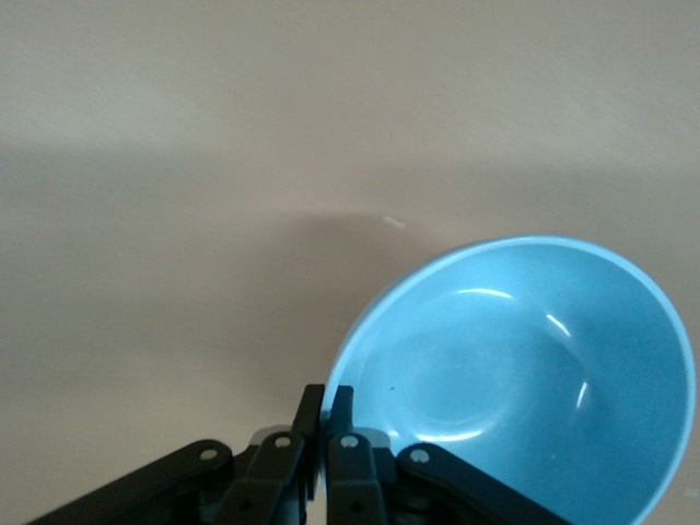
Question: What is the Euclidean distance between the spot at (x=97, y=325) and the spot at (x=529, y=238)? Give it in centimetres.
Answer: 24.1cm

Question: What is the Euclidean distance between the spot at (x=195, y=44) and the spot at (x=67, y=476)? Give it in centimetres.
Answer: 27.9cm

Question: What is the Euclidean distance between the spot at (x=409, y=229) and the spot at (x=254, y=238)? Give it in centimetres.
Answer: 8.8cm

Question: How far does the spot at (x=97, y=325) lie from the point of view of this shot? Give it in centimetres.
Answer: 24.9cm

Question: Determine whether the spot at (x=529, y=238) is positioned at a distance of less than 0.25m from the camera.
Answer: yes

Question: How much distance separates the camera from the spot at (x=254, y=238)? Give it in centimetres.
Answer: 23.9cm

